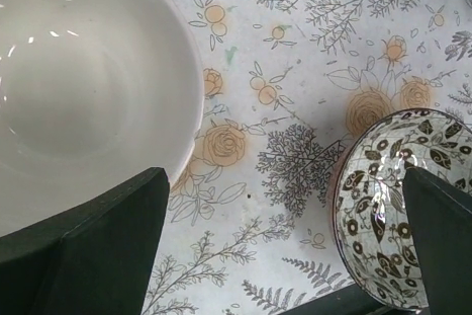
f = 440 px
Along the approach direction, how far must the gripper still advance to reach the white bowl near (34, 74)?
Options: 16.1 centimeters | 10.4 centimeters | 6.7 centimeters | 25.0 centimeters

6.7 centimeters

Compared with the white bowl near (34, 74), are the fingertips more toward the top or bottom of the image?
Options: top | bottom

bottom

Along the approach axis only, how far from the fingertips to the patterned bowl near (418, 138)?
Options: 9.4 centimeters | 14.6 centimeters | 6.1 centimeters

9.4 centimeters

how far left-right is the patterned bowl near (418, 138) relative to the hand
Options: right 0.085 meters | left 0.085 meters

right 0.085 meters

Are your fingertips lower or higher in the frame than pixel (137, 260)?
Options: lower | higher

higher

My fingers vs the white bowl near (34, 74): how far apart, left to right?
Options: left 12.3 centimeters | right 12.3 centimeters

left 12.3 centimeters

